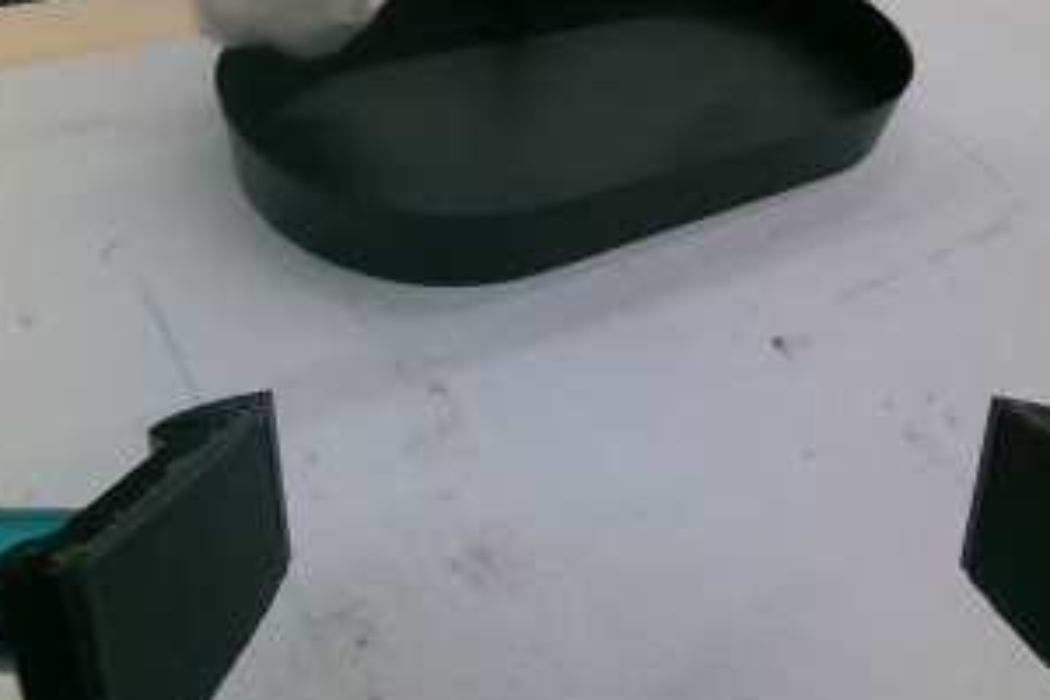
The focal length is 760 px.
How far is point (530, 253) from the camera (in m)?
0.250
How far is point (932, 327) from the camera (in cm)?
27.3
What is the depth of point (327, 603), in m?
0.183
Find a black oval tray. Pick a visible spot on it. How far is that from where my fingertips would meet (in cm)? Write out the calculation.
Where the fingertips would meet: at (614, 439), depth ≈ 11.4 cm
Black oval tray: at (558, 110), depth ≈ 32.0 cm
Forward = object depth - fingertip depth = 32.0 - 11.4 = 20.6 cm
Right of the fingertips ≈ -0.6 cm
Down from the fingertips ≈ -12.5 cm
Distance = √(forward² + right² + down²) = √(20.6² + (-0.6)² + (-12.5)²) = 24.1 cm
